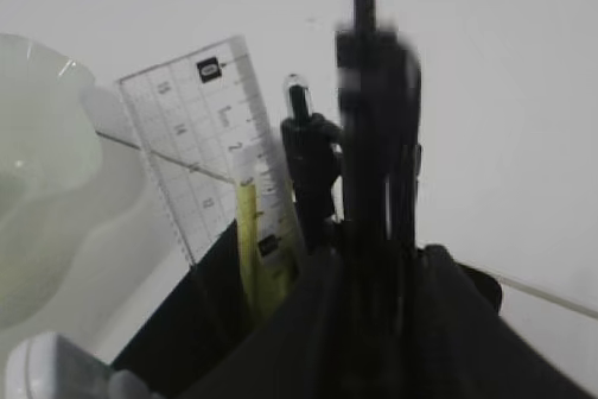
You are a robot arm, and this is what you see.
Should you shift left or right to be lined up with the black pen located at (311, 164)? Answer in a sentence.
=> With the gripper as reference, the black pen located at (311, 164) sits to the left.
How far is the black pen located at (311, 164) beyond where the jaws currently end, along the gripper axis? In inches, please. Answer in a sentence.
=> Only counting the approach direction, the black pen located at (311, 164) is forward of the fingertip plane by 1.1 inches.
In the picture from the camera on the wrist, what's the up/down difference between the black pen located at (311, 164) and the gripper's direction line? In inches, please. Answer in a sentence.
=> According to the wrist camera, the black pen located at (311, 164) sits relative to the claw's center line at 0.3 inches up.
